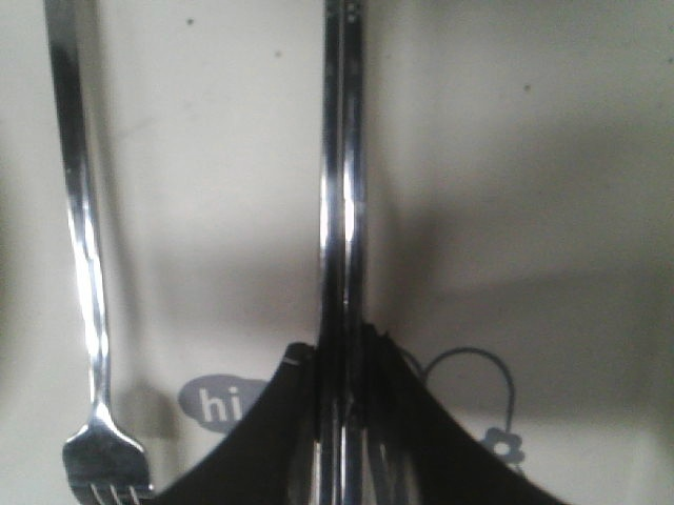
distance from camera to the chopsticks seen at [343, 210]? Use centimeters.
12.3cm.
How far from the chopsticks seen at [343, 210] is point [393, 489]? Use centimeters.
6.2cm.
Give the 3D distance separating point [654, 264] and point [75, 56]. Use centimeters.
14.3cm.
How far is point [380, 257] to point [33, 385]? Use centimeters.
10.7cm.
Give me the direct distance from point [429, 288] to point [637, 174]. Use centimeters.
5.3cm.
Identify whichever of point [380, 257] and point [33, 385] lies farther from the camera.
Point [33, 385].
